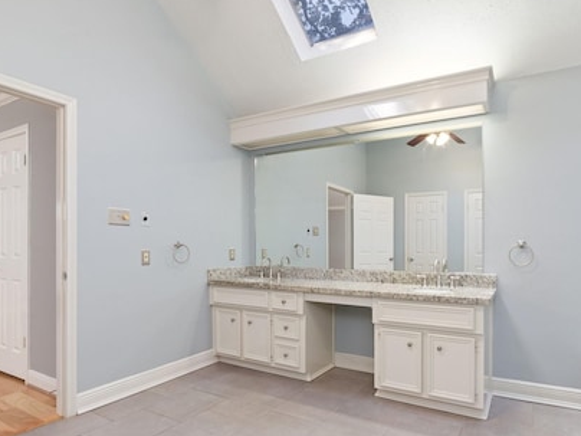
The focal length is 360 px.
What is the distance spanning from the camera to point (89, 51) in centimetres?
280

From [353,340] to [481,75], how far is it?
234cm

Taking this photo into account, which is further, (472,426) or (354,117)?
(354,117)

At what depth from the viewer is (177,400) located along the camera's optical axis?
2610 mm

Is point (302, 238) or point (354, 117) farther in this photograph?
point (302, 238)

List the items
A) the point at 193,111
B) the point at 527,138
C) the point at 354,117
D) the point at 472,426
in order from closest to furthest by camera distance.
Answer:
the point at 472,426 → the point at 527,138 → the point at 354,117 → the point at 193,111

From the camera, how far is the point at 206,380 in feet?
9.75

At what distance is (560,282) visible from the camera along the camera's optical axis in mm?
2238

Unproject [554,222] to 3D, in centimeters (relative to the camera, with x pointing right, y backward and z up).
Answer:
(187, -230, -3)

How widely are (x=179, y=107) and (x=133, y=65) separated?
43 centimetres

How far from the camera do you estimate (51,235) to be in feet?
9.98

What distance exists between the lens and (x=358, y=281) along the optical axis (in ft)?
10.1

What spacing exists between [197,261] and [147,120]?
48.6 inches

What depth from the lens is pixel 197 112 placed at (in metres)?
3.47

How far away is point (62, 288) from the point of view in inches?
101

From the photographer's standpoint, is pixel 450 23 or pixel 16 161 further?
pixel 16 161

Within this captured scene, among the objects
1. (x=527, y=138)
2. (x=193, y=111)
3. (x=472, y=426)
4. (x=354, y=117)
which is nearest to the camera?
(x=472, y=426)

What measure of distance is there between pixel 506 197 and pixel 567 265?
2.05 ft

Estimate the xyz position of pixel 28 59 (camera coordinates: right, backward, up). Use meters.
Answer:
(-1.56, -2.50, 0.94)

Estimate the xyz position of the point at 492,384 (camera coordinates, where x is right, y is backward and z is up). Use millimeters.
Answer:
(1529, -2401, -1262)

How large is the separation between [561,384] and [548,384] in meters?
0.08

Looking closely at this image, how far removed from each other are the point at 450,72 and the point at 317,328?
7.46 feet

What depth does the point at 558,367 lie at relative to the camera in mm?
2190
